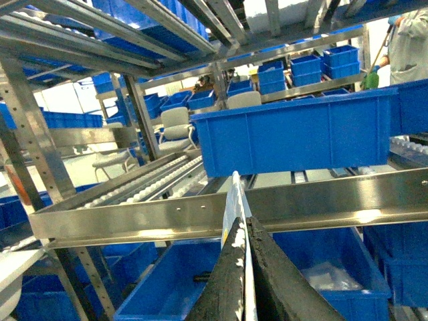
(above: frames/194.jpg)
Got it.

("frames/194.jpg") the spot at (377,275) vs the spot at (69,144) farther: The spot at (69,144).
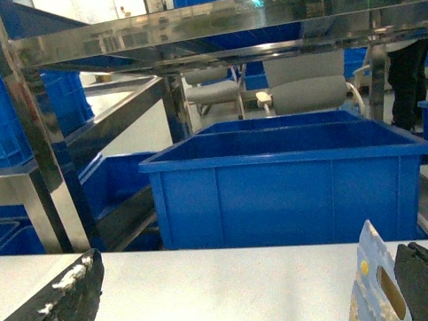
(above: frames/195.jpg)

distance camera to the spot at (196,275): 52 cm.
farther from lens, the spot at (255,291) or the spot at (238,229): The spot at (238,229).
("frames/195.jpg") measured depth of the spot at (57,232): 66 cm.
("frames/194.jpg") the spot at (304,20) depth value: 107 cm.
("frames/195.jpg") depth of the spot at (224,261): 53 cm.
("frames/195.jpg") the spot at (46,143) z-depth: 57 cm.
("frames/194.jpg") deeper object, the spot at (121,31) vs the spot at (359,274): The spot at (359,274).
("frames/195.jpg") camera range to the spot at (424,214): 74 cm.
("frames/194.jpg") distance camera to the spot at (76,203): 82 cm.
